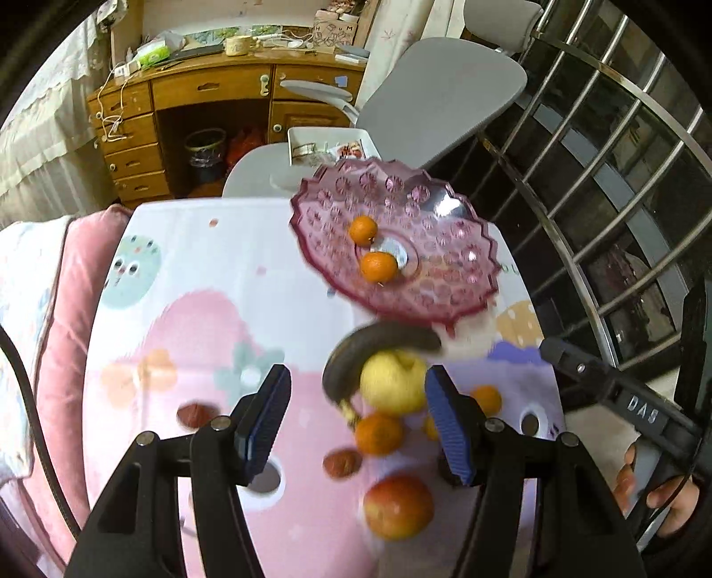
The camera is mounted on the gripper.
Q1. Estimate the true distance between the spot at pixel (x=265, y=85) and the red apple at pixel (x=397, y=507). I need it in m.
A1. Approximately 1.17 m.

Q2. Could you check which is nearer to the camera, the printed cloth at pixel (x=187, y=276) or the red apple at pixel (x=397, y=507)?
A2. The red apple.

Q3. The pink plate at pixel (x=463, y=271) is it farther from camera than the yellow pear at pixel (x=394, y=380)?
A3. Yep.

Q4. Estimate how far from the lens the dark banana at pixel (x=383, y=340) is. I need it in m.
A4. Approximately 0.26 m.

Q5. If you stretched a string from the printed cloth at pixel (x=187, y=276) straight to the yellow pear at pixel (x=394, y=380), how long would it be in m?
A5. Approximately 0.27 m.

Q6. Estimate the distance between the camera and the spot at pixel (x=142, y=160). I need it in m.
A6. Approximately 0.83 m.

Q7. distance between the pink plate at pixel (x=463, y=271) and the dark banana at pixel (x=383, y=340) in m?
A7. Approximately 0.17 m.

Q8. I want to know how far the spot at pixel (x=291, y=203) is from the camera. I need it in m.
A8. Approximately 0.29 m.

